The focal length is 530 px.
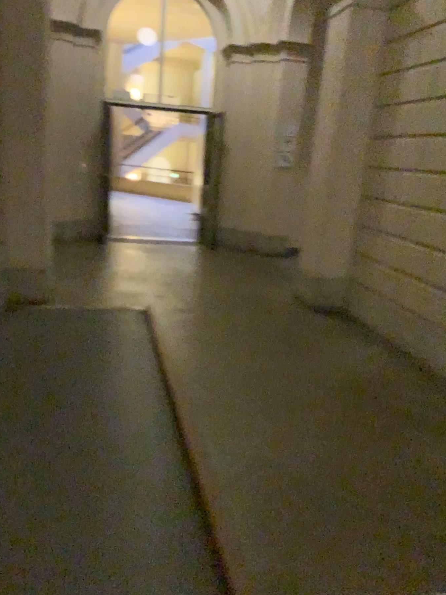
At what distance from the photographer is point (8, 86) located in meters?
4.31

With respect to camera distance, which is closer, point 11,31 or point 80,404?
point 80,404

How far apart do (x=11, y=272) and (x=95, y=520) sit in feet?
11.3

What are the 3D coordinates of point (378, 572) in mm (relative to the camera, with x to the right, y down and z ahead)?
(587, 1041, 2020)

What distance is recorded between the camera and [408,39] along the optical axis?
4.57m

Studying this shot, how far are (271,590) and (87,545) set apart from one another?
0.73 m

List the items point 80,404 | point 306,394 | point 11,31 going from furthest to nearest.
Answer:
1. point 11,31
2. point 306,394
3. point 80,404

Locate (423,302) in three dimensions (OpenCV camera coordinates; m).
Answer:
(1.58, 0.04, 4.22)

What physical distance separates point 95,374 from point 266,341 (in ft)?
5.80

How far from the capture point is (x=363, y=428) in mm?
3118

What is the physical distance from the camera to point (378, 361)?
167 inches

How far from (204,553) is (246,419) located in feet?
5.18

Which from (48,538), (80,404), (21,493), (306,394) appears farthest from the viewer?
(306,394)

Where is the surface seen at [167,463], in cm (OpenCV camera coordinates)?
(-22, 65, 209)

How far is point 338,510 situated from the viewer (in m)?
2.37

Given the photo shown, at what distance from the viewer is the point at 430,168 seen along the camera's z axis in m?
4.14

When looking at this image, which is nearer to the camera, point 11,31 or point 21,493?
point 21,493

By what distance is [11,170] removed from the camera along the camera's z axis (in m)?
4.48

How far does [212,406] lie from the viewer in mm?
3245

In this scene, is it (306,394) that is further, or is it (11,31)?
(11,31)

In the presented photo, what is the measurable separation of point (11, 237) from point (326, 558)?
12.3 ft

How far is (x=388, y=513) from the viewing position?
93.7 inches

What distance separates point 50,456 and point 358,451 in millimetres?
1619
